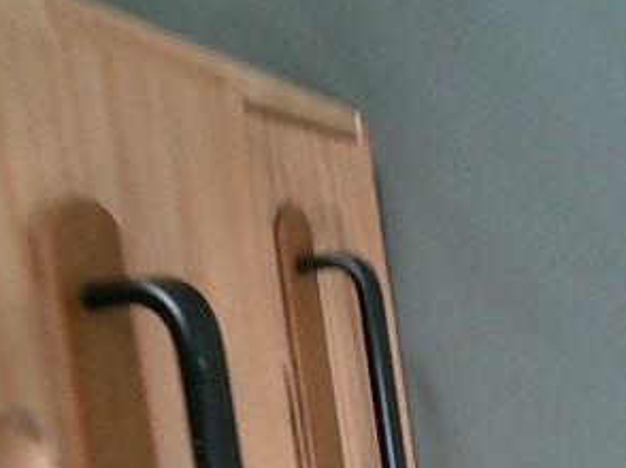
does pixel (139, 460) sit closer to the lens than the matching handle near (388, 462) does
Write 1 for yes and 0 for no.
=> 1
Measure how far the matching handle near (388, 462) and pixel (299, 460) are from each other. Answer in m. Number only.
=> 0.054
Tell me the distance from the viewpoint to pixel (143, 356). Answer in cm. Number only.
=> 21.9
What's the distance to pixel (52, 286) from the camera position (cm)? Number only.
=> 19.3
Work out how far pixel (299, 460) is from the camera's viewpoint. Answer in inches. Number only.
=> 11.7
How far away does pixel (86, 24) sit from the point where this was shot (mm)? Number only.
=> 234
